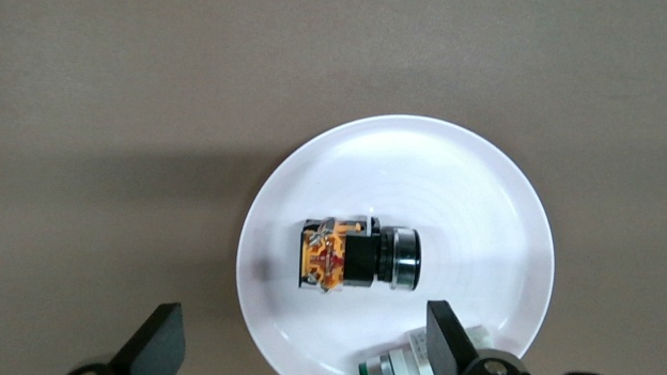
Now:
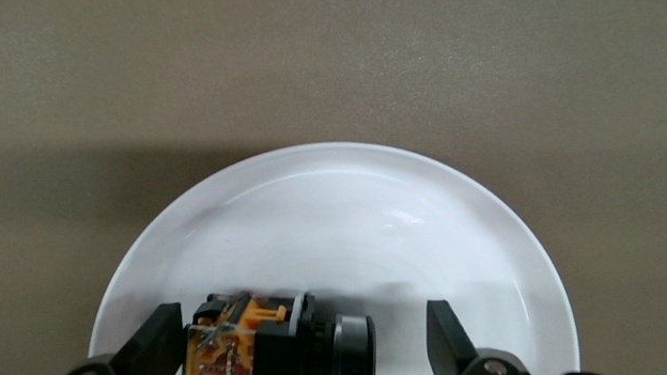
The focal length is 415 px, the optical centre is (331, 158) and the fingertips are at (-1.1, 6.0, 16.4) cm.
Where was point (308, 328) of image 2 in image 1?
[377, 235]
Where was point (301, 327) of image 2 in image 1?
[373, 233]
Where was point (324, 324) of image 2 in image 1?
[386, 233]
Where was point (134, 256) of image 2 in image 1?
[260, 197]
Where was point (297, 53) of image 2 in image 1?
[363, 57]
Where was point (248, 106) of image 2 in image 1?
[330, 93]
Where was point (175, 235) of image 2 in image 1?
[284, 182]
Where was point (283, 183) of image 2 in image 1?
[354, 143]
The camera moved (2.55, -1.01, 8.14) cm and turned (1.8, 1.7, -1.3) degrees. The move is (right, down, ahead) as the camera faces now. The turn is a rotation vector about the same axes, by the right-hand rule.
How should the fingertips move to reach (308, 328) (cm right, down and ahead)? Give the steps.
In image 1: (377, 235)
Lens distortion: small
With the camera's turn undone = (377, 235) rotated by (-1.8, -1.7, 1.3) degrees = (363, 249)
Shift in y = 249 - 328 = -79 px
Pixels from centre = 249 - 158 = 91 px
Depth = (focal length * move down - pixels from centre * move ahead) / shift = (415 * (-1.01) - 91 * 8.14) / (-79) = (-419.15 - 740.74) / (-79) = -1159.89 / (-79) = 14.7 cm
Right of the camera = (x - centre x) * depth / focal length = (308 - 331) * 14.7 / 415 = -0.8 cm
Down from the camera = (y - centre y) * depth / focal length = (328 - 158) * 14.7 / 415 = 6.0 cm
Offset = (right, down, depth) - fingertips = (-0.8, 6.0, 14.7) - (-1.1, 6.0, 16.4) = (0.3, 0.0, -1.7) cm
Would closing now pinch that exact spot? yes
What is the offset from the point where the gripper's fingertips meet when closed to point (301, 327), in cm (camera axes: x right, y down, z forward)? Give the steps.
In image 1: (373, 233)
Lens distortion: small
With the camera's turn undone = (373, 233) rotated by (-1.8, -1.7, 1.3) degrees = (359, 247)
Shift in y = 247 - 327 = -80 px
Pixels from centre = 247 - 158 = 89 px
Depth = (focal length * move down - pixels from centre * move ahead) / shift = (415 * (-1.01) - 89 * 8.14) / (-80) = (-419.15 - 724.46) / (-80) = -1143.61 / (-80) = 14.3 cm
Right of the camera = (x - centre x) * depth / focal length = (301 - 331) * 14.3 / 415 = -1.0 cm
Down from the camera = (y - centre y) * depth / focal length = (327 - 158) * 14.3 / 415 = 5.8 cm
Offset = (right, down, depth) - fingertips = (-1.0, 5.8, 14.3) - (-1.1, 6.0, 16.4) = (0.1, -0.2, -2.1) cm
Would closing now pinch that exact spot? yes
